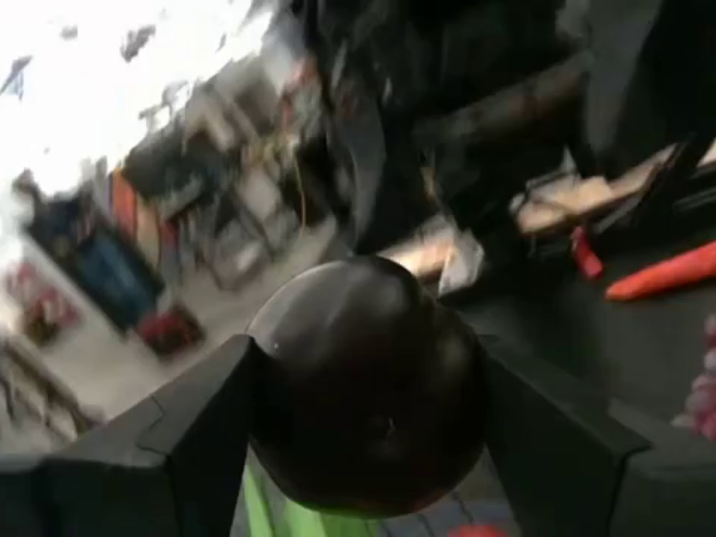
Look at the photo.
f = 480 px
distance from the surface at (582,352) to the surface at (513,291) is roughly 135 mm
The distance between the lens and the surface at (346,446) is 92 mm.
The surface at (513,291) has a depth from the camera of 537 mm.
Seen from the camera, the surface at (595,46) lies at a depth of 145 mm.
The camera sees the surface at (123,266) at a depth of 3709 mm.
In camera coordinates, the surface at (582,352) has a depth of 411 mm.
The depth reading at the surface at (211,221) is 3931 mm.
